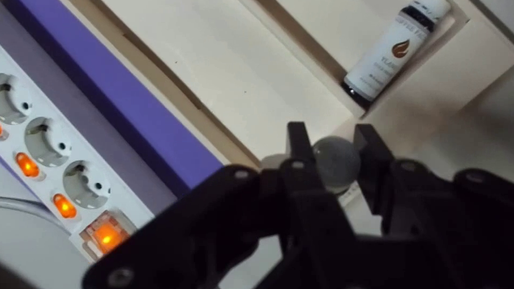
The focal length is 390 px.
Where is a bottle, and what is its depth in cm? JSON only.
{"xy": [384, 59], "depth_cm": 24.5}
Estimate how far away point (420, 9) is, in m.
0.238
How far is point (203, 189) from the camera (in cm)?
11.2
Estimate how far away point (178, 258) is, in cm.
8.7
